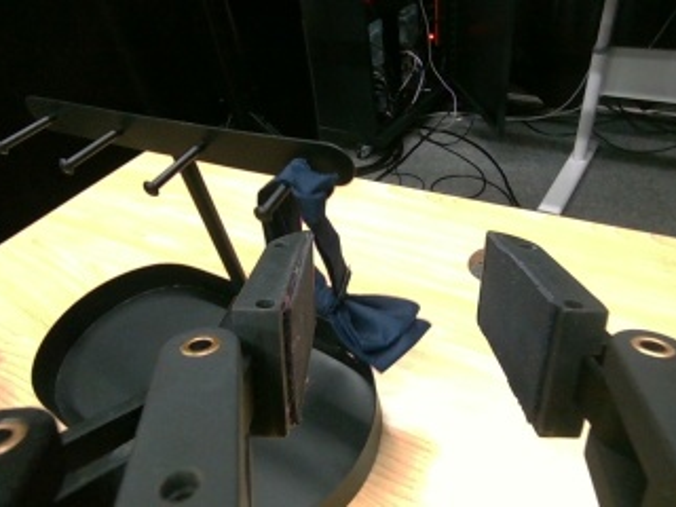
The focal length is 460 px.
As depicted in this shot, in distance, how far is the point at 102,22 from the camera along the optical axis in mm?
1211

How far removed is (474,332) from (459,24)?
5.495ft

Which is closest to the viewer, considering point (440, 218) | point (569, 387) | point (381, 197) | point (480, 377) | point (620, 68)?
point (569, 387)

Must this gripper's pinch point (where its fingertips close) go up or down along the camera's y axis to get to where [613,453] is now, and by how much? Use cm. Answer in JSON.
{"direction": "down", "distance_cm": 2.3}

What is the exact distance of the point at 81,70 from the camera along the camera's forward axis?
1196 mm

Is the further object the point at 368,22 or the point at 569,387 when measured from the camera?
the point at 368,22

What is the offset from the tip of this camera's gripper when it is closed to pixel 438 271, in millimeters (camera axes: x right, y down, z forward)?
(74, 9, 290)

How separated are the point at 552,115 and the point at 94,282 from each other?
178.1 cm

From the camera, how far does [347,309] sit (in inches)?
10.35

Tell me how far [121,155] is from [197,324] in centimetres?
112.8

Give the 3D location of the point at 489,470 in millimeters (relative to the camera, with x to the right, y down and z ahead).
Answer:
(91, 130, 271)

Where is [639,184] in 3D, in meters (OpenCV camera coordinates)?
(0.962, -0.219, 1.412)

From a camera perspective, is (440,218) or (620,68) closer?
(440,218)

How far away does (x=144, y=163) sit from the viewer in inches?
26.39

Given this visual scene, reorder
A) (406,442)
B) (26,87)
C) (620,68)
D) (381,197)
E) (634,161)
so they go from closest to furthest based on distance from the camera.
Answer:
(406,442), (381,197), (26,87), (620,68), (634,161)

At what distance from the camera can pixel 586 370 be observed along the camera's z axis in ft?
0.23

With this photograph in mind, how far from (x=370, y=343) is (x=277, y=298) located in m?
0.18

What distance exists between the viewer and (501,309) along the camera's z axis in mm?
93

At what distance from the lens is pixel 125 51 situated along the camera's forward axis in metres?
1.28

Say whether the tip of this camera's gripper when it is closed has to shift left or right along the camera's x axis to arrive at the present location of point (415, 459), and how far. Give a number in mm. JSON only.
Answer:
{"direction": "right", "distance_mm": 34}

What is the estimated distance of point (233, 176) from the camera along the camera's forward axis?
59.7cm

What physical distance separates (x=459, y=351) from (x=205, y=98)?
1.44 m

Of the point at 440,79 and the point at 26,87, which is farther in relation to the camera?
the point at 440,79

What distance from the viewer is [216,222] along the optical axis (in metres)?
0.32

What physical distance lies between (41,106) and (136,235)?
24.0 centimetres

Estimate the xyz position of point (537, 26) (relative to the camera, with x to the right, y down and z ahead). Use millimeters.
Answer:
(756, -860, 1693)

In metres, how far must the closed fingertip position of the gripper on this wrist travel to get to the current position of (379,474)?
0.21
